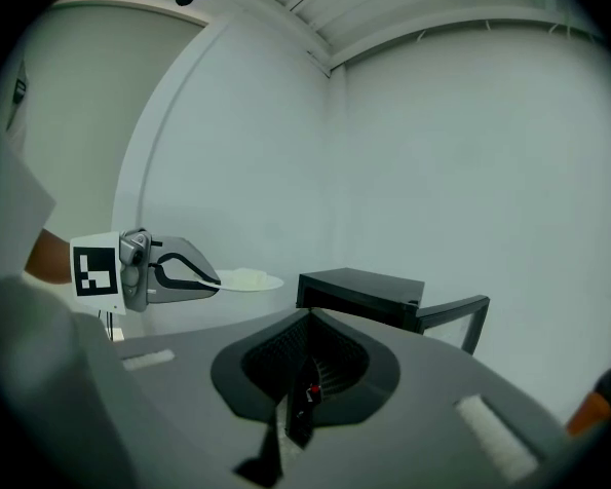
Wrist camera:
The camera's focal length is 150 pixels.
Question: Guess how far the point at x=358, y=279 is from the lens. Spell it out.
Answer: Five hundred sixty-three millimetres.

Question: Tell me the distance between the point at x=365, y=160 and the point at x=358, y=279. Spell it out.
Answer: Six hundred seventy-six millimetres.

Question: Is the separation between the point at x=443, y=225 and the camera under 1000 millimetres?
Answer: Yes.

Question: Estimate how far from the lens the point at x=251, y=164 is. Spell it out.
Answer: Six hundred forty millimetres.

